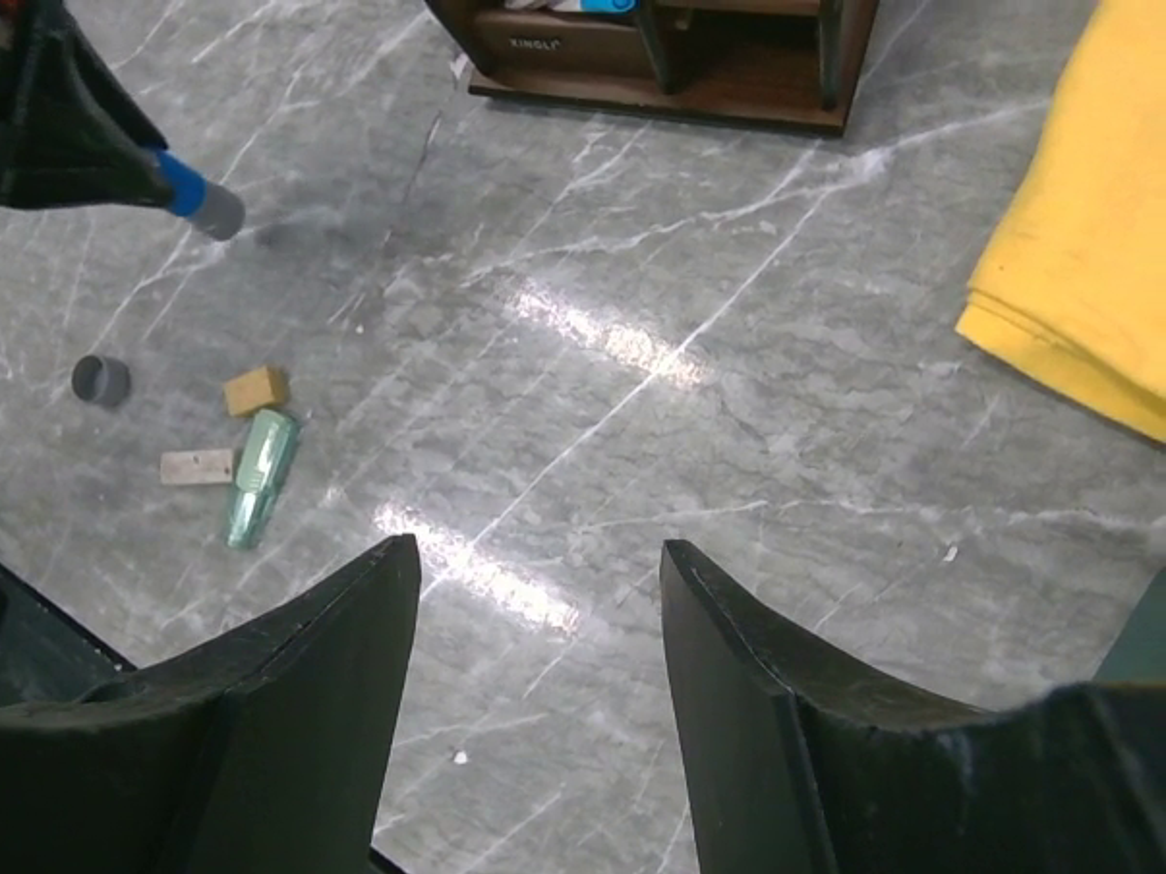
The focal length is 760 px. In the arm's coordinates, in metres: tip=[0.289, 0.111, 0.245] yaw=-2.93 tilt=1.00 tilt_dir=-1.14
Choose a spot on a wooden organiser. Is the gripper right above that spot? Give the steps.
Wooden organiser: at (764, 62)
Where the gripper would land: (711, 540)
Offset right in the image ≈ 0.032 m
Offset up in the image ≈ 0.224 m
Image right, in the arm's axes = (cos(yaw), sin(yaw)) = (cos(-2.93), sin(-2.93)) = (-0.978, -0.210)
Image up, in the arm's axes = (-sin(yaw), cos(yaw)) = (0.210, -0.978)
Move = offset right * image right + offset up * image up = 0.032 * (-0.978, -0.210) + 0.224 * (0.210, -0.978) = (0.016, -0.226) m
New position = tip + move = (0.289, 0.111) + (0.016, -0.226) = (0.305, -0.115) m
Length of the move = sqrt(0.016^2 + (-0.226)^2) = 0.227 m
Lined up (within 0.02 m)? 0.227 >= 0.02, so no
